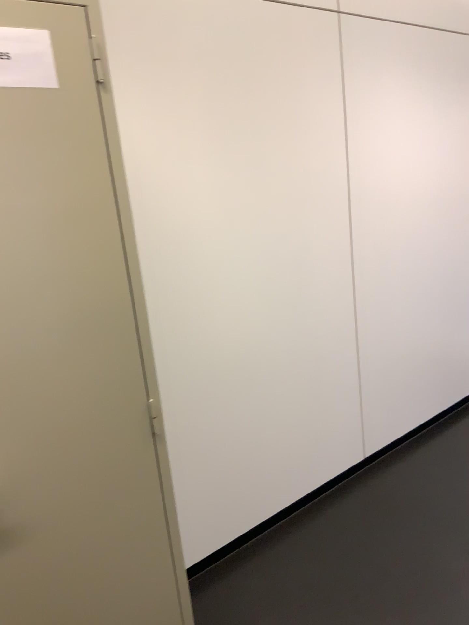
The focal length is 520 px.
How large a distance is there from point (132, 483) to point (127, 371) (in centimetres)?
28

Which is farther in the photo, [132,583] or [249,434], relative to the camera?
[249,434]

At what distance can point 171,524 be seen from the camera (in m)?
1.34

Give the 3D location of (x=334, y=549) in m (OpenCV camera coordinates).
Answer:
(0.41, 0.98, 2.10)

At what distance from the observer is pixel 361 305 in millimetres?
2529

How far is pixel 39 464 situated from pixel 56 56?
83cm

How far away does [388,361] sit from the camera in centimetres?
272

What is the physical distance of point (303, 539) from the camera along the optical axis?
2186mm

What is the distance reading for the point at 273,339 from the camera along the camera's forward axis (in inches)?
86.1

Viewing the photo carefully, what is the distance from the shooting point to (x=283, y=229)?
7.07 feet

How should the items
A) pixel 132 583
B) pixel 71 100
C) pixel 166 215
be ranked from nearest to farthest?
pixel 71 100 → pixel 132 583 → pixel 166 215

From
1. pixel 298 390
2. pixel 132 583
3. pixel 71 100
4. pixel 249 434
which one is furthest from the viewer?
pixel 298 390

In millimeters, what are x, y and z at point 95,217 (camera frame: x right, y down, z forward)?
(-295, -189, 1115)

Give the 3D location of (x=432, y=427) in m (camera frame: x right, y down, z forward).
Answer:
(1.16, 0.71, 3.04)

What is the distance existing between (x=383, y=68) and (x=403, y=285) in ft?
3.48

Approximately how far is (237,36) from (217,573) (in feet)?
6.68

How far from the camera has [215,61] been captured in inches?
73.0

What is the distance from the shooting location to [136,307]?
1199 mm

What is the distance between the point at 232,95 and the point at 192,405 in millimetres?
1158

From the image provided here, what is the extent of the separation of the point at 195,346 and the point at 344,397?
0.95 metres

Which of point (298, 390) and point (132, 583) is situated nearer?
point (132, 583)

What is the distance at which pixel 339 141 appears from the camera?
231cm

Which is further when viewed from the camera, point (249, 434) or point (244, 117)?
point (249, 434)
